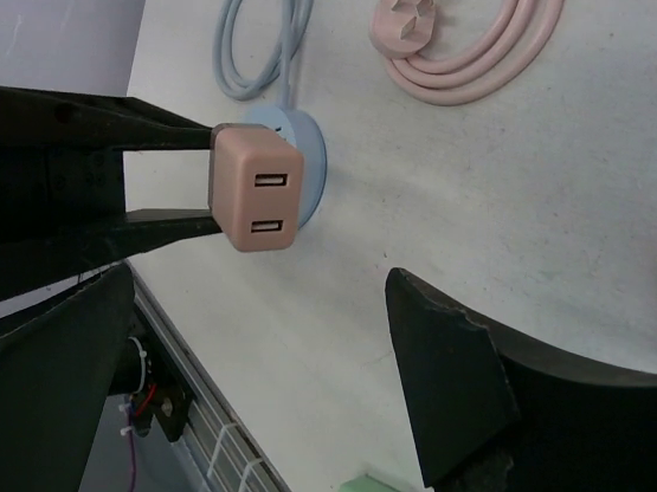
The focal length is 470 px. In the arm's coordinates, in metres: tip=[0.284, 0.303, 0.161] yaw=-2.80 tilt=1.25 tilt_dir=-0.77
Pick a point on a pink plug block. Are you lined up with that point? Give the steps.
Pink plug block: pixel (256, 167)
Going straight down, the gripper lands at: (494, 282)
Offset right in the image: about -0.007 m
Offset up in the image: about 0.039 m
Image right, in the arm's axes = (cos(yaw), sin(yaw)) = (cos(-2.80), sin(-2.80)) = (-0.942, -0.335)
Image up, in the arm's axes = (-sin(yaw), cos(yaw)) = (0.335, -0.942)
Move = offset right * image right + offset up * image up = -0.007 * (-0.942, -0.335) + 0.039 * (0.335, -0.942) = (0.020, -0.034) m
Target = tip + move = (0.284, 0.303) + (0.020, -0.034) = (0.304, 0.269) m
Distance to move = sqrt(0.020^2 + (-0.034)^2) = 0.039 m
Lined up (within 0.02 m)? 0.039 >= 0.02, so no
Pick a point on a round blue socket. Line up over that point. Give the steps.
Round blue socket: pixel (295, 125)
Going straight down, the gripper lands at: (494, 282)
Offset right in the image: about -0.124 m
Offset up in the image: about 0.111 m
Image right, in the arm's axes = (cos(yaw), sin(yaw)) = (cos(-2.80), sin(-2.80)) = (-0.942, -0.335)
Image up, in the arm's axes = (-sin(yaw), cos(yaw)) = (0.335, -0.942)
Move = offset right * image right + offset up * image up = -0.124 * (-0.942, -0.335) + 0.111 * (0.335, -0.942) = (0.154, -0.063) m
Target = tip + move = (0.284, 0.303) + (0.154, -0.063) = (0.438, 0.240) m
Distance to move = sqrt(0.154^2 + (-0.063)^2) = 0.166 m
Already lined up (within 0.02 m)? 0.166 >= 0.02, so no
